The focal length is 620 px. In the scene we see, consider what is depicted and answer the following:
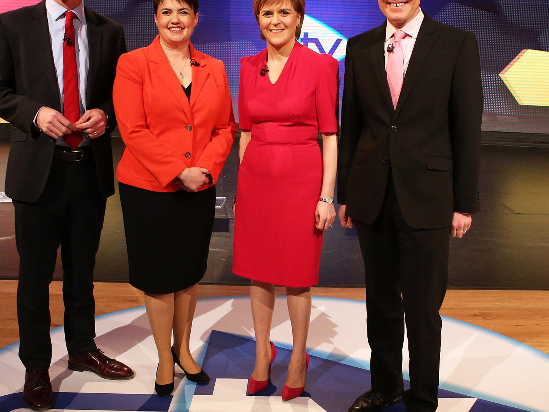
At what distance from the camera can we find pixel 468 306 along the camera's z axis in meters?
3.78

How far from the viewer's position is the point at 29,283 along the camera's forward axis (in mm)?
2536

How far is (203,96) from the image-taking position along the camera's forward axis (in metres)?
2.44

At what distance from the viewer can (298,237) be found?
2.50 m

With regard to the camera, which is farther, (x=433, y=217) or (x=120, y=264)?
(x=120, y=264)

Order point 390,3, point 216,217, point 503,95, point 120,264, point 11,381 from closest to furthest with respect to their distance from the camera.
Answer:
point 390,3 → point 11,381 → point 120,264 → point 216,217 → point 503,95

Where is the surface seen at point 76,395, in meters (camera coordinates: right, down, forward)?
(-0.85, 0.81, 2.63)

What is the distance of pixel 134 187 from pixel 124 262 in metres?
2.15

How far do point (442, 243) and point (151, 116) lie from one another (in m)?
1.21

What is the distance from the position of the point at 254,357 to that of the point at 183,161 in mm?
1115

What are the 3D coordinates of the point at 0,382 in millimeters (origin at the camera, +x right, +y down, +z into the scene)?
(-1215, 782, 2702)

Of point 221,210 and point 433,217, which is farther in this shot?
point 221,210

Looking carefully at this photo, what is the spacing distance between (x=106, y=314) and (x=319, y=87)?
1.91 m

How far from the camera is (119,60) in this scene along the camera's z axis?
2416mm

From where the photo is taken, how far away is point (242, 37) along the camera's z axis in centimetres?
930

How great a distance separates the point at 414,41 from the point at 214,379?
1664mm

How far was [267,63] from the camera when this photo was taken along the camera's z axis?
2.47m

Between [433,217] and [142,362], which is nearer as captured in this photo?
[433,217]

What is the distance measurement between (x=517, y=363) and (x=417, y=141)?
55.8 inches

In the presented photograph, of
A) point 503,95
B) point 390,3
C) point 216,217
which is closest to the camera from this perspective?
point 390,3

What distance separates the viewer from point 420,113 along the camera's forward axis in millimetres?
2199

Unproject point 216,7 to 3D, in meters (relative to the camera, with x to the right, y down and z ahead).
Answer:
(-0.88, -2.99, 9.24)

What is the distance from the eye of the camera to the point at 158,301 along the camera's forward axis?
2.60 metres
